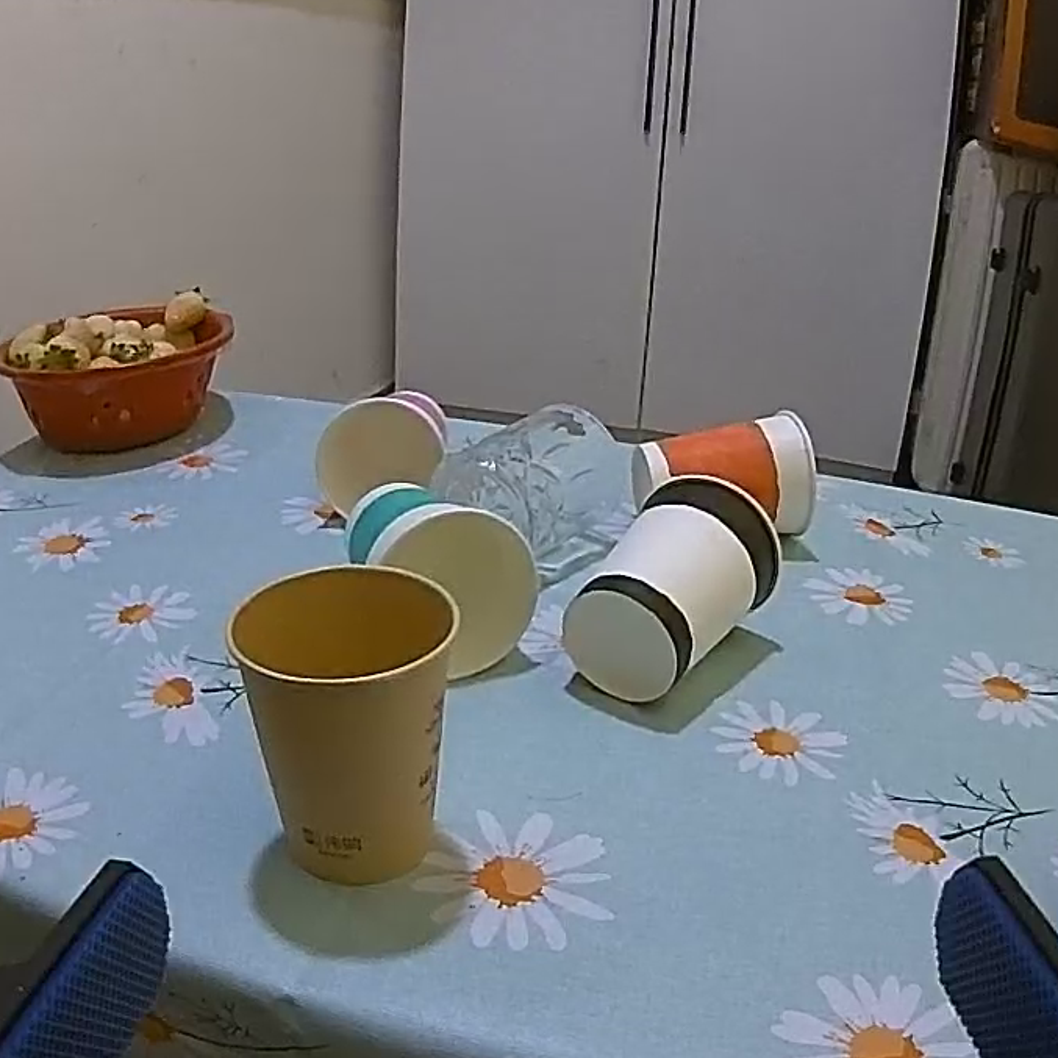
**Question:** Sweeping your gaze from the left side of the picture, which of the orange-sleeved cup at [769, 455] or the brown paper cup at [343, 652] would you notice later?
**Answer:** the orange-sleeved cup

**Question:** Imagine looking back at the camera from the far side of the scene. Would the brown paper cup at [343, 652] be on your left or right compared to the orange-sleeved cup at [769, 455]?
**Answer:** right

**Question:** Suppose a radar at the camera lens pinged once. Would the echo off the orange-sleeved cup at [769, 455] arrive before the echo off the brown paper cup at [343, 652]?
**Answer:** no

